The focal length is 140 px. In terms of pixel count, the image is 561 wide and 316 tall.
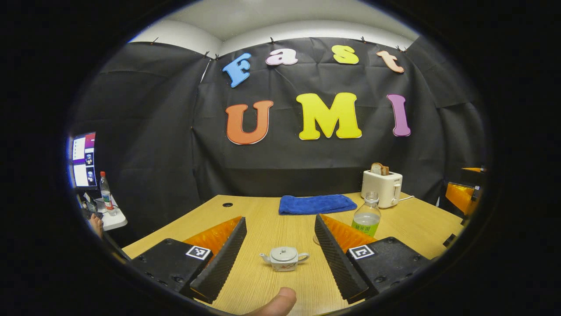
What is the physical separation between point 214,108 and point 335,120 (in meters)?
0.771

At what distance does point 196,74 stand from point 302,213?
1.327 m

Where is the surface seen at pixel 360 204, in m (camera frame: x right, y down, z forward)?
(0.366, 0.221, 0.526)

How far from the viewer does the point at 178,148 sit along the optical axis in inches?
29.02

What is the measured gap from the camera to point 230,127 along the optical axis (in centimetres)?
80.8

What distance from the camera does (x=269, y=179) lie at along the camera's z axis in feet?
2.464

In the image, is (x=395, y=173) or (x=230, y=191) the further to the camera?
(x=230, y=191)

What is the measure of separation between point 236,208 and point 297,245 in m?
0.376

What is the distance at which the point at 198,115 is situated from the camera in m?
0.829

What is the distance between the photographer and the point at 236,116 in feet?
2.641

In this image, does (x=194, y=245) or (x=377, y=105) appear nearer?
(x=194, y=245)

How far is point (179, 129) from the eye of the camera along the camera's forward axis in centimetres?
74.0

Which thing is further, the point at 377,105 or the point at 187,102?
the point at 187,102

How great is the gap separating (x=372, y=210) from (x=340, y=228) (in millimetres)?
198

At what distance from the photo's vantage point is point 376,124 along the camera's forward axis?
24.19 inches

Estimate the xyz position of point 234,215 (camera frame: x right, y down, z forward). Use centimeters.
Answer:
(-19.2, 26.0, 53.5)

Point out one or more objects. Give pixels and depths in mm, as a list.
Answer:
- table (263, 211): 578 mm
- teapot (284, 257): 219 mm

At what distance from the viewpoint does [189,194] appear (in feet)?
2.574
